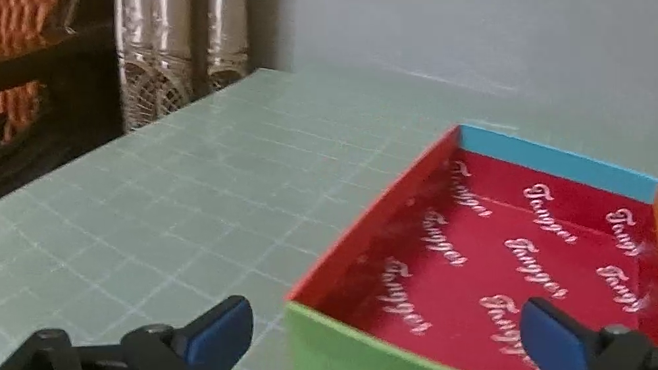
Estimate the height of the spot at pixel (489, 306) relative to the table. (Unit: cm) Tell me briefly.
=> Measured up from the table, the spot at pixel (489, 306) is at 0.0 cm.
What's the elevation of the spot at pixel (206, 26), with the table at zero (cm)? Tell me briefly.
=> Relative to the table, the height of the spot at pixel (206, 26) is 6.4 cm.
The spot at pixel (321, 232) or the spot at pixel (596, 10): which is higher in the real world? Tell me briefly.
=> The one that's higher is the spot at pixel (596, 10).
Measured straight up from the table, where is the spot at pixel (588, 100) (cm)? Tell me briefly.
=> Relative to the table, the height of the spot at pixel (588, 100) is 3.7 cm.
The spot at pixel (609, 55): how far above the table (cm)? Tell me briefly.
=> The spot at pixel (609, 55) is 9.7 cm above the table.
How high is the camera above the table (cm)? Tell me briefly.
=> The camera is 18.6 cm above the table.
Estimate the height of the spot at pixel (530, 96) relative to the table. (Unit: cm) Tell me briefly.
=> The spot at pixel (530, 96) is 2.4 cm above the table.
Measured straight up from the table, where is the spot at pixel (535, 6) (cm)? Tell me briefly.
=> The spot at pixel (535, 6) is 13.5 cm above the table.
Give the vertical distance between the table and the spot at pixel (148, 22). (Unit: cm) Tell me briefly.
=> Relative to the table, the height of the spot at pixel (148, 22) is 7.5 cm.
